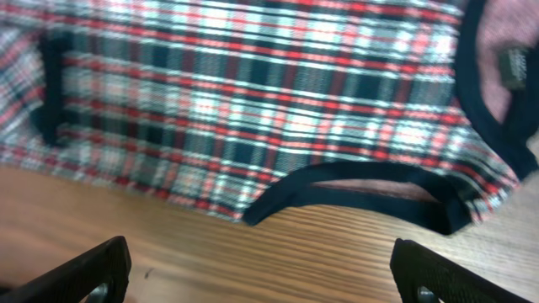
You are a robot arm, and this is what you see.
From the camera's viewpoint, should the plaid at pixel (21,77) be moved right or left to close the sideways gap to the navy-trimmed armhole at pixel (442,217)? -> Right
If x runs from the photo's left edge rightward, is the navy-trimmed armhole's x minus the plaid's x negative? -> No
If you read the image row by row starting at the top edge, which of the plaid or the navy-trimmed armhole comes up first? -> The plaid
